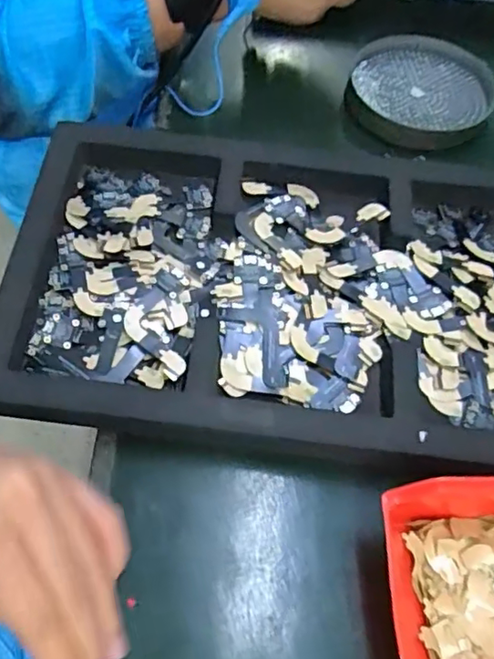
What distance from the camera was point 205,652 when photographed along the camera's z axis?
28.9 cm

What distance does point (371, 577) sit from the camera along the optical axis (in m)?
0.316

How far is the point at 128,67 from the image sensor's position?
1.458 ft

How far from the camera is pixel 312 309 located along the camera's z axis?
0.380 meters

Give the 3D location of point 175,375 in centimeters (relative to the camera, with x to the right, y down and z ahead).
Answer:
(-4.3, 2.7, 34.6)

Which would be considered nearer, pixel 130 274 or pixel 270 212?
pixel 130 274

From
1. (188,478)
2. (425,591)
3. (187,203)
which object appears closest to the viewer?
(425,591)

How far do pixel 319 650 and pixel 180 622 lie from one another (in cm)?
7.2

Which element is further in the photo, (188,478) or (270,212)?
(270,212)

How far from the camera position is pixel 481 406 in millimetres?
359

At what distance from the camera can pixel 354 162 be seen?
431 mm

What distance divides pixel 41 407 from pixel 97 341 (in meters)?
0.057

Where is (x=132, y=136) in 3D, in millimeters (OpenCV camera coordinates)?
(-81, -134, 422)

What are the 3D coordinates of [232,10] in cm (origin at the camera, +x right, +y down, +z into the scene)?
(-1.2, -22.9, 45.0)

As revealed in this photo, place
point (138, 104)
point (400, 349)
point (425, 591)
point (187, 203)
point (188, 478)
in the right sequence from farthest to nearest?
point (138, 104), point (187, 203), point (400, 349), point (188, 478), point (425, 591)

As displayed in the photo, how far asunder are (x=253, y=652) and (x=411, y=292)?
0.772 ft

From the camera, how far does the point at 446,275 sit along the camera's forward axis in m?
0.399

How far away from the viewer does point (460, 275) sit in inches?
15.78

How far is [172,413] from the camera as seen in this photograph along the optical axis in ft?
1.052

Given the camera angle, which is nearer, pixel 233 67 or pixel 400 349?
pixel 400 349

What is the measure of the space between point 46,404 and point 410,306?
232mm

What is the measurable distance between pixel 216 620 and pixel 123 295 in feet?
0.644

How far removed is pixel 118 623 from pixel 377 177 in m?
0.327
